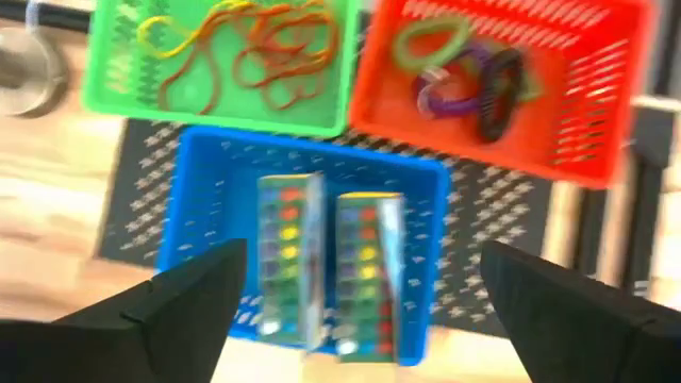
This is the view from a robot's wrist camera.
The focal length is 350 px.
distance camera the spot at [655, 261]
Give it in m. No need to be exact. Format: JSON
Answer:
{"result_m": 0.36}
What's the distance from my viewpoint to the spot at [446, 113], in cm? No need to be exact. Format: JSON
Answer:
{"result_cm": 24}
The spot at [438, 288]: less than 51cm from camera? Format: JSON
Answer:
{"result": true}
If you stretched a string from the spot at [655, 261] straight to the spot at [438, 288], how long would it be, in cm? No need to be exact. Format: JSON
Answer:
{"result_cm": 29}
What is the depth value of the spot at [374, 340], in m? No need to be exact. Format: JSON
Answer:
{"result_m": 0.14}
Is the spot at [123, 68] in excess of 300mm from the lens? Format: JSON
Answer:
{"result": false}
